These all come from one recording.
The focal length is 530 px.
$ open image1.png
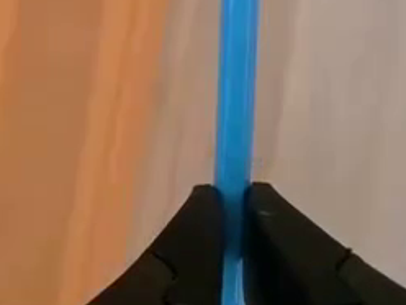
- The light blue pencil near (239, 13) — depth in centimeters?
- roughly 11.2 cm
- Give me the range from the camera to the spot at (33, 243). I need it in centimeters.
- roughly 26.0 cm
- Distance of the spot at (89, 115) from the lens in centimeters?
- roughly 25.7 cm
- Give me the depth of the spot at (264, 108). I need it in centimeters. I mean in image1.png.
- roughly 25.2 cm
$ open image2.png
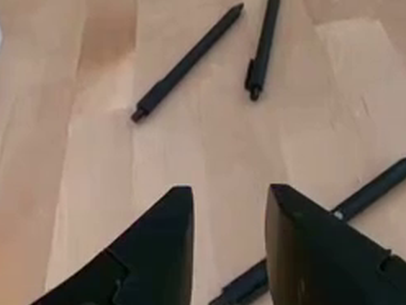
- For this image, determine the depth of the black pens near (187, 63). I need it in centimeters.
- roughly 38.6 cm
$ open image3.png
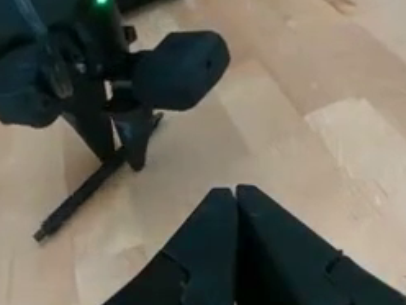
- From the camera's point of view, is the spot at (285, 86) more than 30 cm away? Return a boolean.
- true
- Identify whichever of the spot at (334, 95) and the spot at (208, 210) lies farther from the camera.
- the spot at (334, 95)
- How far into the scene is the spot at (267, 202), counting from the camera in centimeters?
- roughly 9.8 cm
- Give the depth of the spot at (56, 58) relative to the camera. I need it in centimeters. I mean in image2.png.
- roughly 42.7 cm
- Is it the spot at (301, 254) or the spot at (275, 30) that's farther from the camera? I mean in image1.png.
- the spot at (275, 30)
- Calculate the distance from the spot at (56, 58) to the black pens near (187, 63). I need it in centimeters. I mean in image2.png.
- roughly 11.7 cm
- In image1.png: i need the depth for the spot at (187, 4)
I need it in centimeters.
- roughly 25.4 cm
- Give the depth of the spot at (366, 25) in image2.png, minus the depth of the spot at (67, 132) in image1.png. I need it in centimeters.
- 13.1 cm
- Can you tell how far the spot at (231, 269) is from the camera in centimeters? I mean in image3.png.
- roughly 7.1 cm
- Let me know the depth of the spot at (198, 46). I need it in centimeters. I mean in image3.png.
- roughly 33.8 cm
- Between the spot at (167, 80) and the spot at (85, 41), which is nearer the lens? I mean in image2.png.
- the spot at (167, 80)
